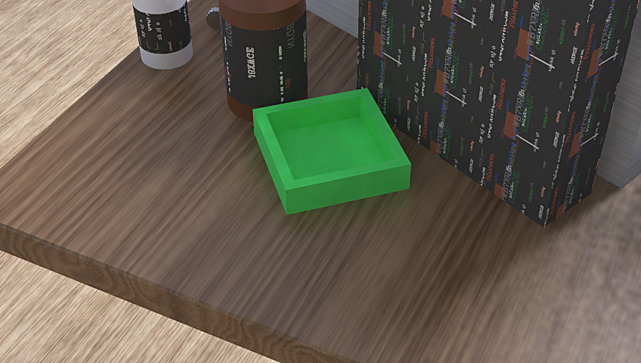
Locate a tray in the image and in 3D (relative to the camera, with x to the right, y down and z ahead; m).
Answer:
(330, 150), at (0.007, -0.022, 0.676)

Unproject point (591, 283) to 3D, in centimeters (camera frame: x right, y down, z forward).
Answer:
(16.9, 6.4, 58.4)

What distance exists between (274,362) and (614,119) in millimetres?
1149

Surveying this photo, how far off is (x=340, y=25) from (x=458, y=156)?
0.661 ft

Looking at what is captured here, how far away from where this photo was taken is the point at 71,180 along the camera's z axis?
2.161 ft

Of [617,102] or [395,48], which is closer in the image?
[617,102]

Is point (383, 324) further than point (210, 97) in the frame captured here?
No

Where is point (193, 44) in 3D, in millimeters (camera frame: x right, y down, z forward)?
(-107, -115, 786)

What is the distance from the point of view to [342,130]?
694 mm

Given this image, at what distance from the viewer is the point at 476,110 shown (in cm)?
61.9

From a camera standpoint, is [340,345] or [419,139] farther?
[419,139]

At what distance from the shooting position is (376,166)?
63.3 cm

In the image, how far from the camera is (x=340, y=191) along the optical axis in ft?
2.073

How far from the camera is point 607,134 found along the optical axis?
635mm

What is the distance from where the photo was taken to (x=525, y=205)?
0.623 m

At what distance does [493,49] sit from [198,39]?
0.300 metres

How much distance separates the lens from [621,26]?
0.543 m

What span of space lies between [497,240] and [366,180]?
0.315 feet
